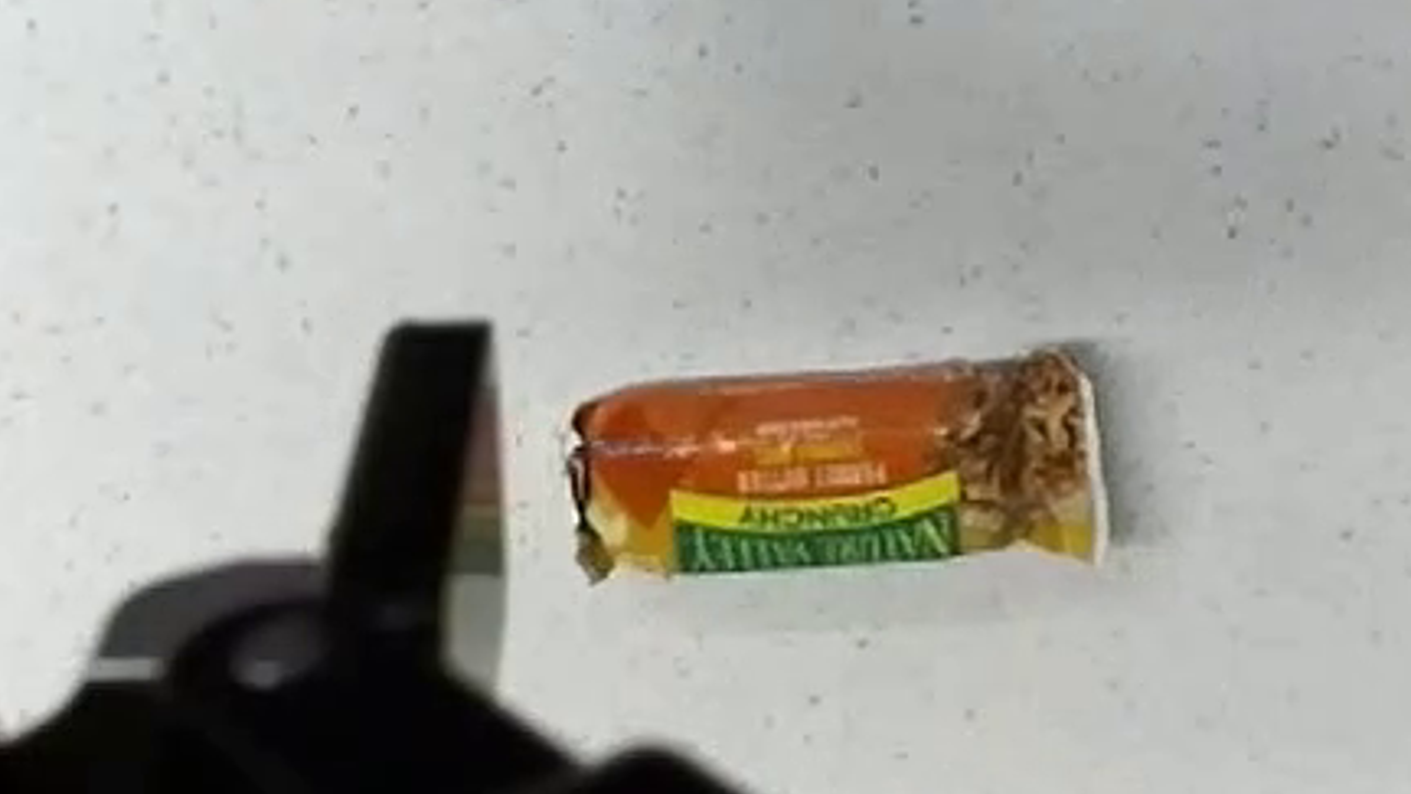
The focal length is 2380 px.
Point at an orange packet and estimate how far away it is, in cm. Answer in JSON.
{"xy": [765, 475], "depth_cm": 54.6}
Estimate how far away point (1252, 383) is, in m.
0.566
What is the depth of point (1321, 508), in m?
0.576
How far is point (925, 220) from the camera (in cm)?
55.3
